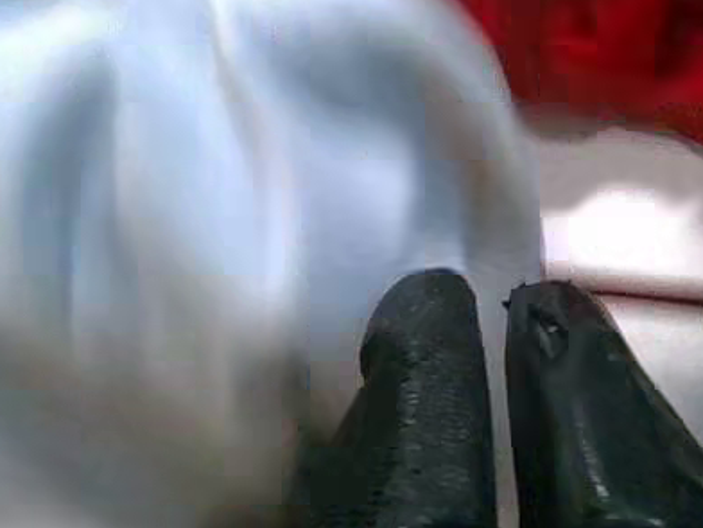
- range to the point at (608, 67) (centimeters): 34.6
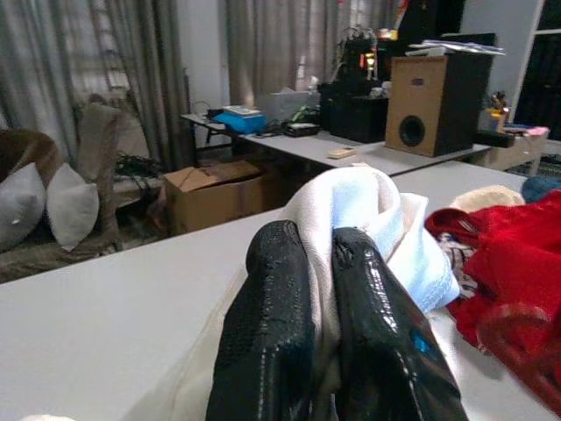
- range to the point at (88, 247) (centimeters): 125.2
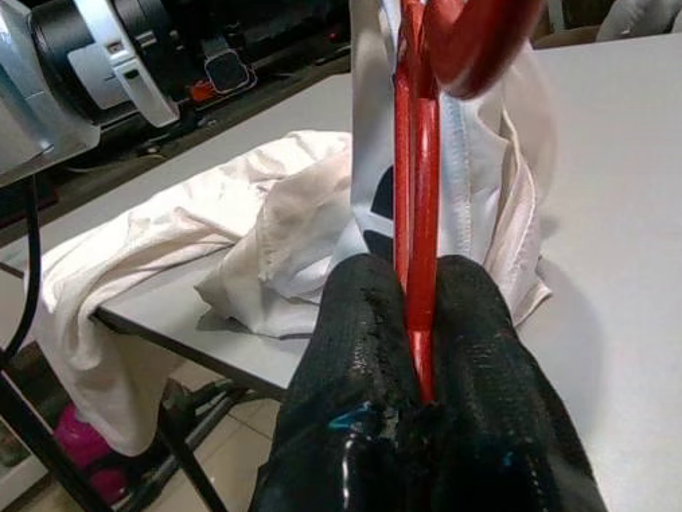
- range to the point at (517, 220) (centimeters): 27.3
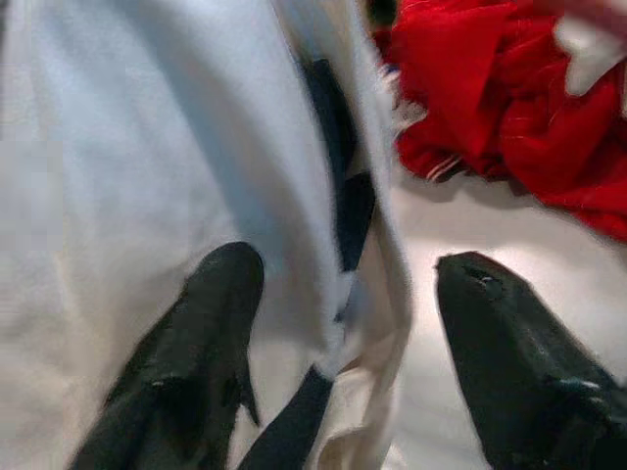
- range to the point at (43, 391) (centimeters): 9.7
